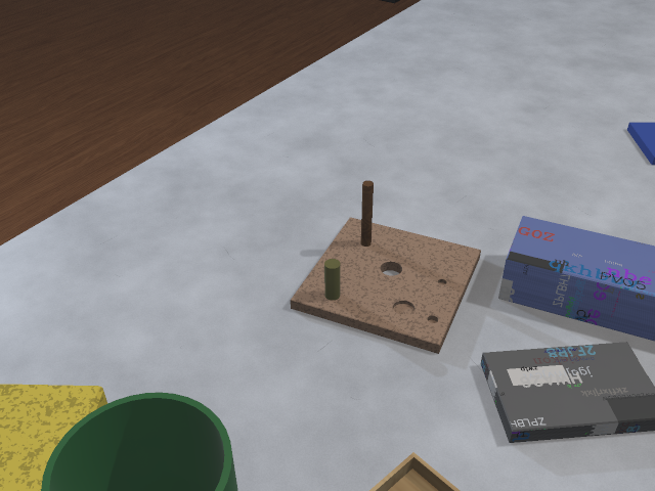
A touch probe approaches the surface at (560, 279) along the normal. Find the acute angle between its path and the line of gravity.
about 90 deg
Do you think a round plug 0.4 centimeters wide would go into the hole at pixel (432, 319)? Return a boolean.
true
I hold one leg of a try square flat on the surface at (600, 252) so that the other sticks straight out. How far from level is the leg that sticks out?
about 90 deg
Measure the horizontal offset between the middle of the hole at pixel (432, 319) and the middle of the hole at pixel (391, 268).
about 5.8 centimeters
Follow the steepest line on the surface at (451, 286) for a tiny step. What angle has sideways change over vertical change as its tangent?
about 89 deg
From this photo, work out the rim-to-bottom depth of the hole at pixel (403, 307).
about 0.3 centimeters
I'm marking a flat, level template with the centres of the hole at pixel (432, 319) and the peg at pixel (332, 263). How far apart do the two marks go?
about 7.1 centimeters
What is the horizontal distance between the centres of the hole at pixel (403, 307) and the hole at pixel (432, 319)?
about 2.1 centimeters
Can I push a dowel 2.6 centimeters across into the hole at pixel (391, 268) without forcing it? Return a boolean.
false
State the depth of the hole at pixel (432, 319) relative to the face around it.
about 0.4 centimeters
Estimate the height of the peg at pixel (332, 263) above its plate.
about 2.8 centimeters
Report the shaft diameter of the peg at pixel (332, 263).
about 1.1 centimeters
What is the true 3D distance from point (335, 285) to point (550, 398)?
about 15.2 centimeters
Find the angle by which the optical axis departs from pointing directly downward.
about 52 deg
